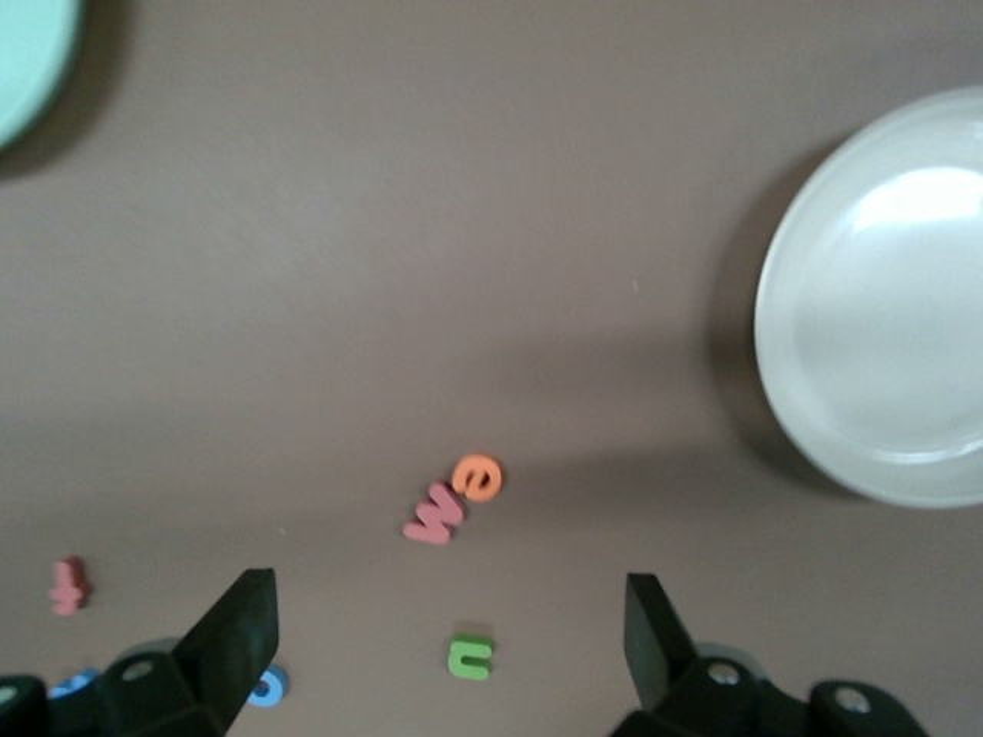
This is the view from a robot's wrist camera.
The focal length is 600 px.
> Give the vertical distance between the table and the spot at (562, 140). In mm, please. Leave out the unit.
0
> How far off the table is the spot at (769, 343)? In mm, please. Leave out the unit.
17
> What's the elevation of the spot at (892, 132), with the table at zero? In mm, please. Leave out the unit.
22
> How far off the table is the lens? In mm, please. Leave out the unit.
317
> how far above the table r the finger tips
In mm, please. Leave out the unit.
166
